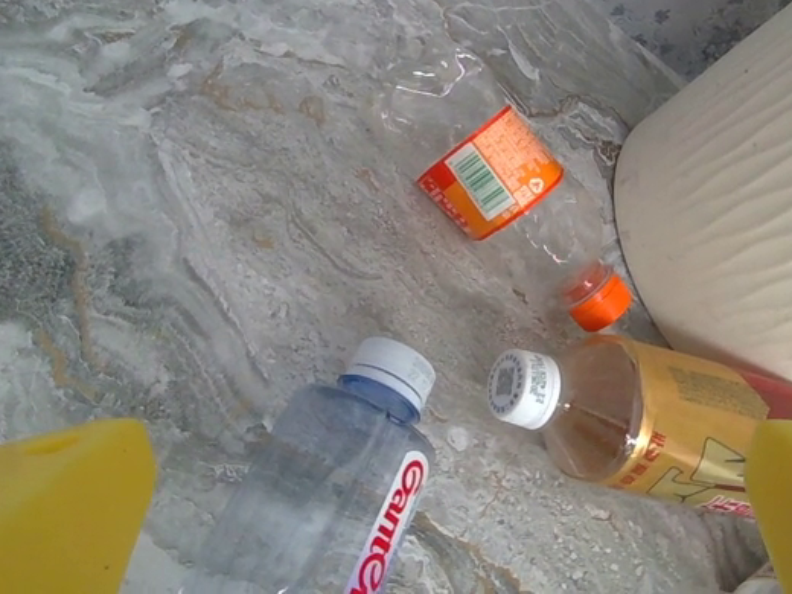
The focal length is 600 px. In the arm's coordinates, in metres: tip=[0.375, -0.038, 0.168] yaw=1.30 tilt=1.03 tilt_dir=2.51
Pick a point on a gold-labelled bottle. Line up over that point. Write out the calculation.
Gold-labelled bottle: at (661, 428)
Where the gripper would land: (242, 500)
Gap right in the image ≈ 0.149 m
Gap up in the image ≈ 0.028 m
Image right, in the arm's axes = (cos(yaw), sin(yaw)) = (cos(1.30), sin(1.30)) = (0.267, 0.964)
Image up, in the arm's axes = (-sin(yaw), cos(yaw)) = (-0.964, 0.267)
Move = gap right * image right + gap up * image up = 0.149 * (0.267, 0.964) + 0.028 * (-0.964, 0.267) = (0.013, 0.151) m
Goal = tip + move = (0.375, -0.038) + (0.013, 0.151) = (0.388, 0.113) m
Distance to move = sqrt(0.013^2 + 0.151^2) = 0.152 m
Lined up before moving (within 0.02 m)? 0.152 >= 0.02, so no
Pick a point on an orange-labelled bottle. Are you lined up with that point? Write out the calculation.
Orange-labelled bottle: at (489, 175)
Where the gripper would land: (242, 500)
Gap right in the image ≈ 0.078 m
Gap up in the image ≈ 0.131 m
Image right, in the arm's axes = (cos(yaw), sin(yaw)) = (cos(1.30), sin(1.30)) = (0.267, 0.964)
Image up, in the arm's axes = (-sin(yaw), cos(yaw)) = (-0.964, 0.267)
Move = gap right * image right + gap up * image up = 0.078 * (0.267, 0.964) + 0.131 * (-0.964, 0.267) = (-0.105, 0.110) m
Goal = tip + move = (0.375, -0.038) + (-0.105, 0.110) = (0.270, 0.072) m
Distance to move = sqrt((-0.105)^2 + 0.110^2) = 0.152 m
Lined up (within 0.02 m)? 0.152 >= 0.02, so no
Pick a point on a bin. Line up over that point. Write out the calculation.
Bin: at (783, 213)
Where the gripper would land: (242, 500)
Gap right in the image ≈ 0.198 m
Gap up in the image ≈ 0.118 m
Image right, in the arm's axes = (cos(yaw), sin(yaw)) = (cos(1.30), sin(1.30)) = (0.267, 0.964)
Image up, in the arm's axes = (-sin(yaw), cos(yaw)) = (-0.964, 0.267)
Move = gap right * image right + gap up * image up = 0.198 * (0.267, 0.964) + 0.118 * (-0.964, 0.267) = (-0.061, 0.222) m
Goal = tip + move = (0.375, -0.038) + (-0.061, 0.222) = (0.314, 0.184) m
Distance to move = sqrt((-0.061)^2 + 0.222^2) = 0.230 m
Lined up before moving (within 0.02 m)? 0.230 >= 0.02, so no
